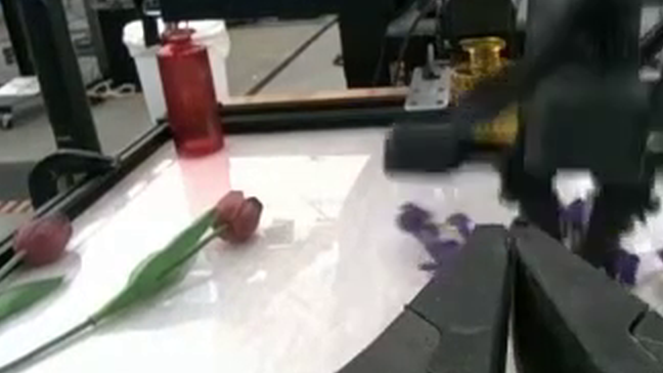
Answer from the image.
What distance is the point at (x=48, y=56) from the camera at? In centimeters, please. 246.6
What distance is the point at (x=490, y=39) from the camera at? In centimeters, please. 67.0
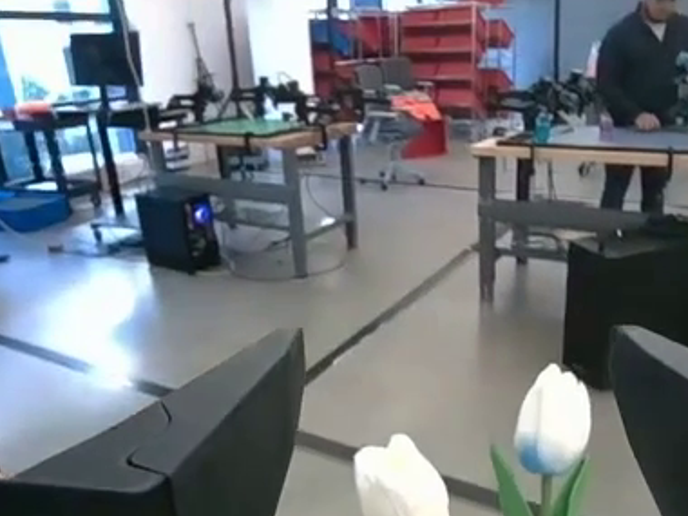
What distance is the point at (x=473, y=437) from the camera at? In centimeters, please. 206.3
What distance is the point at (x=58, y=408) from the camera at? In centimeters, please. 254.4
